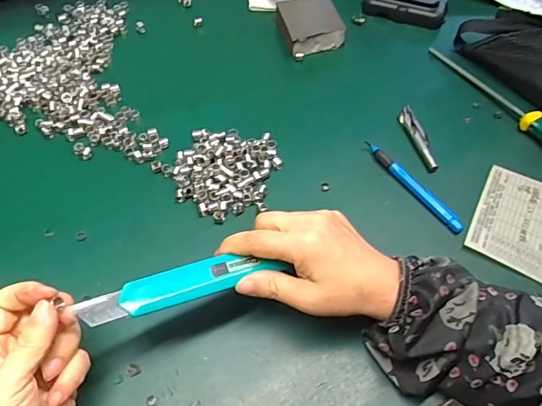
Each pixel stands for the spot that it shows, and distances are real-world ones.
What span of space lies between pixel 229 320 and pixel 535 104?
1.352ft

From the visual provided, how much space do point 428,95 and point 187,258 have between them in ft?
1.085

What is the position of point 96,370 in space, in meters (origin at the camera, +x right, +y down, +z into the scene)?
(-0.131, 0.126, 0.335)

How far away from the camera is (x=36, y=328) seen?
26.9cm

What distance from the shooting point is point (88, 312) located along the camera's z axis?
0.922 ft

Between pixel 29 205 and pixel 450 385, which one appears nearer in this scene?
pixel 450 385

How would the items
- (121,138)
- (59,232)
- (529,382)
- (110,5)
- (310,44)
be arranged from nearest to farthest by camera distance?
(529,382) → (59,232) → (121,138) → (310,44) → (110,5)

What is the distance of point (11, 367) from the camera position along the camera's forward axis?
0.257 metres

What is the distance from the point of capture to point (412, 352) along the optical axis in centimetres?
29.2

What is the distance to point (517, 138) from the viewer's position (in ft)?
1.522

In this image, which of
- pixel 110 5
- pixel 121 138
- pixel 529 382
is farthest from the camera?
pixel 110 5

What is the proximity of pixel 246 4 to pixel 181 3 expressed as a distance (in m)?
0.087

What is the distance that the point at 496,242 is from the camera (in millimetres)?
386

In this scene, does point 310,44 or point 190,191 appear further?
point 310,44

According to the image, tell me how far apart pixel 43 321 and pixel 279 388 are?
6.60 inches

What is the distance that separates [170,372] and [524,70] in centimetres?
48.0

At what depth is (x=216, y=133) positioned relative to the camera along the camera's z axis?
17.87 inches

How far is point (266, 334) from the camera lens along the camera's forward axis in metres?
0.347

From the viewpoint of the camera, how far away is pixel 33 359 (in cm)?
26.2

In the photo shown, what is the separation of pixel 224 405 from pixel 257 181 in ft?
0.655

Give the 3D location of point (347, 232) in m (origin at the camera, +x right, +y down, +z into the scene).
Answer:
(0.057, 0.022, 0.323)

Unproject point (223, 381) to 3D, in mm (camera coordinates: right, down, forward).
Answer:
(-35, 133, 328)

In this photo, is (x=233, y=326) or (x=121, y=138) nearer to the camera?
(x=233, y=326)
